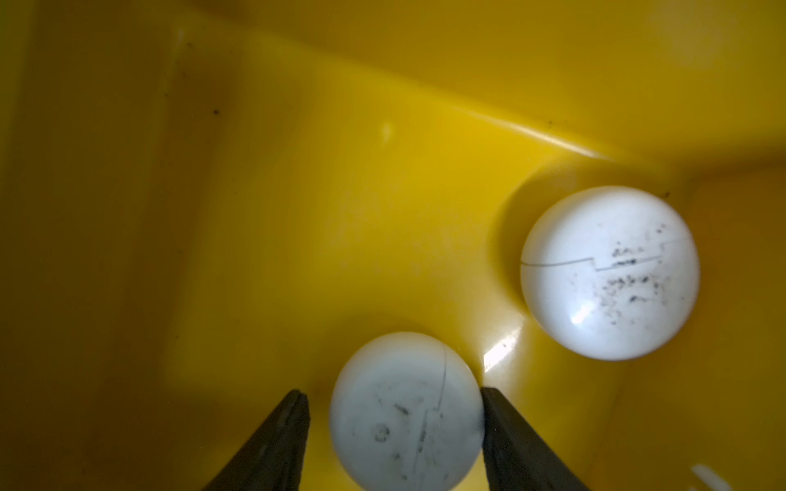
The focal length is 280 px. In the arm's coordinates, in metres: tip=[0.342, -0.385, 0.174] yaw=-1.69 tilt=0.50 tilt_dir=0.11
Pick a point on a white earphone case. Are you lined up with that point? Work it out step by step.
White earphone case: at (405, 417)
Where the gripper would land: (392, 399)
Error right in the image ≈ 0.006 m
Error up in the image ≈ 0.004 m
Image right, in the arm's axes = (cos(yaw), sin(yaw)) = (cos(-1.69), sin(-1.69)) = (-0.119, -0.993)
Image up, in the arm's axes = (-sin(yaw), cos(yaw)) = (0.993, -0.119)
Move = error right × image right + error up × image up = 0.006 × (-0.119, -0.993) + 0.004 × (0.993, -0.119) = (0.003, -0.006) m
New position = tip + move = (0.342, -0.385) + (0.003, -0.006) = (0.345, -0.391) m
Distance to move = √(0.003² + (-0.006)²) = 0.007 m
Lined up (within 0.02 m)? 0.007 < 0.02, so yes
